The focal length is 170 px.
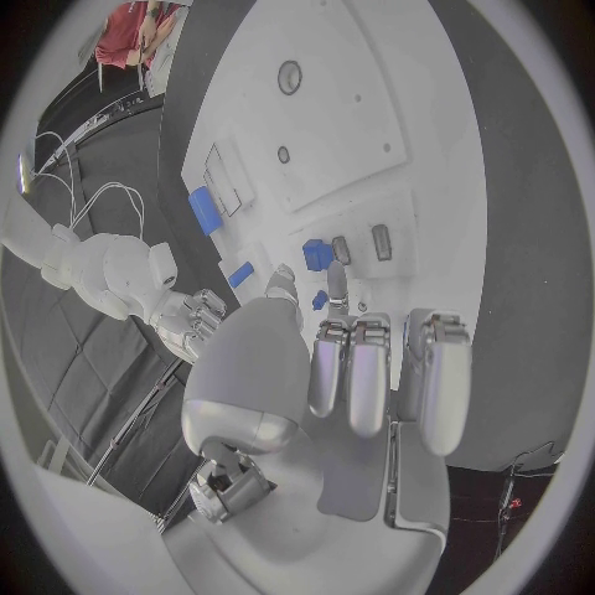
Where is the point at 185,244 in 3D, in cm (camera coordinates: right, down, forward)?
(-40.8, -15.6, 51.6)

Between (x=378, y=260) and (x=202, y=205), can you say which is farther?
(x=202, y=205)

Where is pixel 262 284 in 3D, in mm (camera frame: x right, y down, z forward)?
(-58, -19, 258)

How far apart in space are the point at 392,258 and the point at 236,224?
217mm

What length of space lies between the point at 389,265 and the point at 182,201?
0.47 meters

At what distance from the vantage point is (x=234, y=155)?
162 mm

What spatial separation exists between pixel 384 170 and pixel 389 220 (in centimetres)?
2.9

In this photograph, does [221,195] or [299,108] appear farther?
[221,195]

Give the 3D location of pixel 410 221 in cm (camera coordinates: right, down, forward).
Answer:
(7.9, -4.4, 10.0)

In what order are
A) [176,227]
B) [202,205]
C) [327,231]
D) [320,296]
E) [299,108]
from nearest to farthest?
1. [299,108]
2. [327,231]
3. [320,296]
4. [202,205]
5. [176,227]

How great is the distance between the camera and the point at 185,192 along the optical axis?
1.046ft

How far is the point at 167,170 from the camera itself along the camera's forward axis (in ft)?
1.04

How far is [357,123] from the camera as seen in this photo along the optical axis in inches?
3.37

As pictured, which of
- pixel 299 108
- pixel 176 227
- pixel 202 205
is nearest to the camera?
pixel 299 108

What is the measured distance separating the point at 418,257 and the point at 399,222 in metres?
0.03

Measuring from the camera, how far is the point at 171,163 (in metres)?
0.28

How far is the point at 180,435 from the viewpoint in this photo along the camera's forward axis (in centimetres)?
75.1

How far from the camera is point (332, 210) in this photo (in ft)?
0.46

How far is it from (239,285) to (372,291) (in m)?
0.24

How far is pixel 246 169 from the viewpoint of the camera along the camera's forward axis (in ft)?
0.55

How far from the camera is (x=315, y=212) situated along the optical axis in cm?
15.0

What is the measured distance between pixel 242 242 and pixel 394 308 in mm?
225
